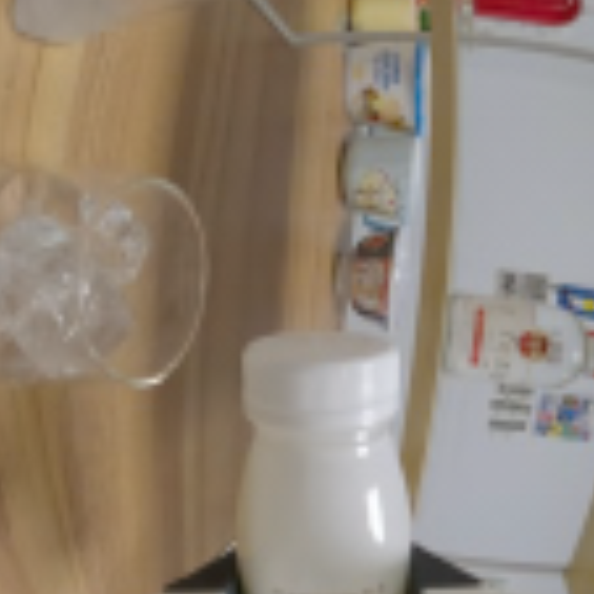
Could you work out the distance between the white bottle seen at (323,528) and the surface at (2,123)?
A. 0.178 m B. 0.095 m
A
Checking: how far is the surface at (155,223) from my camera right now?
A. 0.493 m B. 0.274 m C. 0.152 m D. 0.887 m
C
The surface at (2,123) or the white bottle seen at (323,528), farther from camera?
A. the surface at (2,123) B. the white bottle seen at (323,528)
A
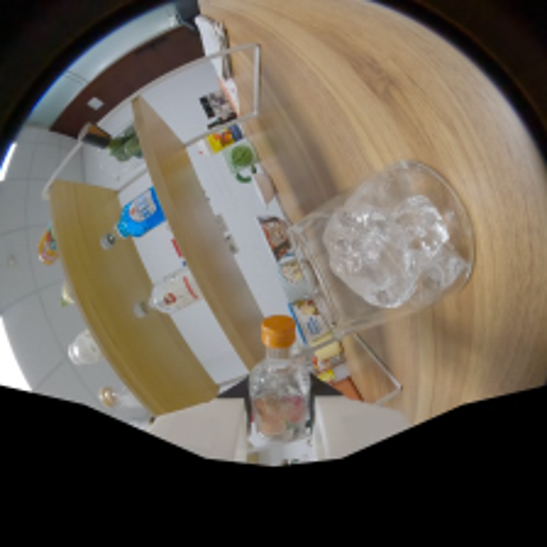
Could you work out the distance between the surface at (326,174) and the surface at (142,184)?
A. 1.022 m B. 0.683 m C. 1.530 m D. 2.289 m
D
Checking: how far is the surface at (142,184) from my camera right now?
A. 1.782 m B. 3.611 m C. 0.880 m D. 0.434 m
A
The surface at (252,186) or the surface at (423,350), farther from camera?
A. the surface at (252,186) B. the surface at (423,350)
A
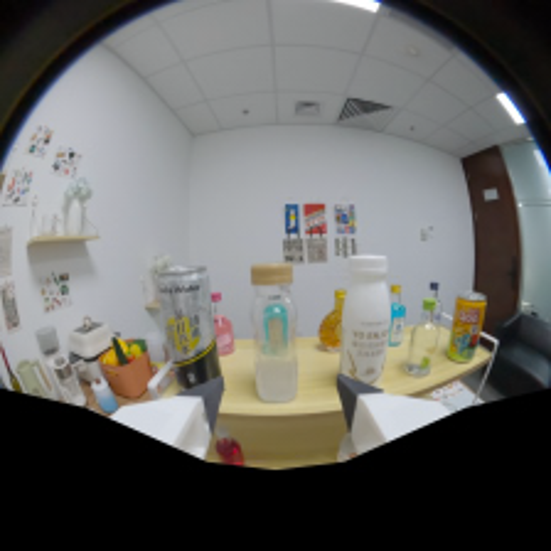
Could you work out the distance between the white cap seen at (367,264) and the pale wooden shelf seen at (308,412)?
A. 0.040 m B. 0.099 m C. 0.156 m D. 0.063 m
C
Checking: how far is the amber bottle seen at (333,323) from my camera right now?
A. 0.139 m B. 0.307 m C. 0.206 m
B
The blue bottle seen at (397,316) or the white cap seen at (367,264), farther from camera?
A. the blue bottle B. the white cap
A
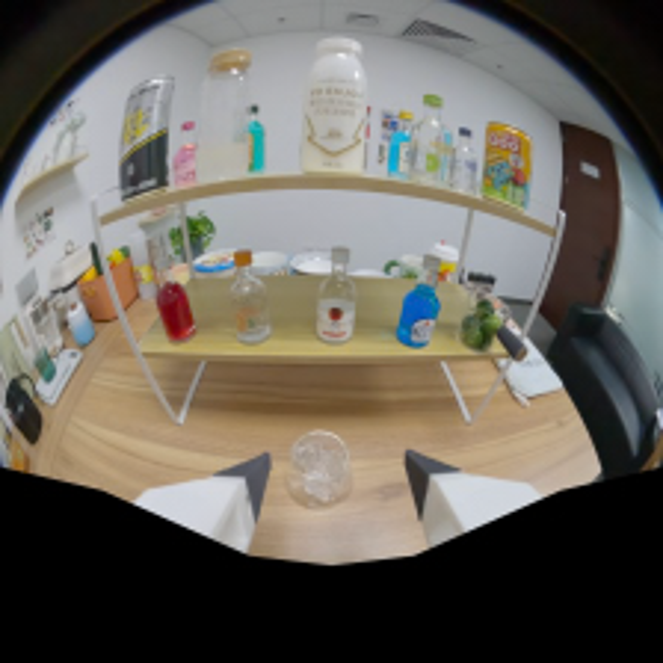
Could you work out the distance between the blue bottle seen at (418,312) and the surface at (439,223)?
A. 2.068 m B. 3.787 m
A
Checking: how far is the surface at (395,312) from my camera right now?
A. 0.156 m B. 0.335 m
B
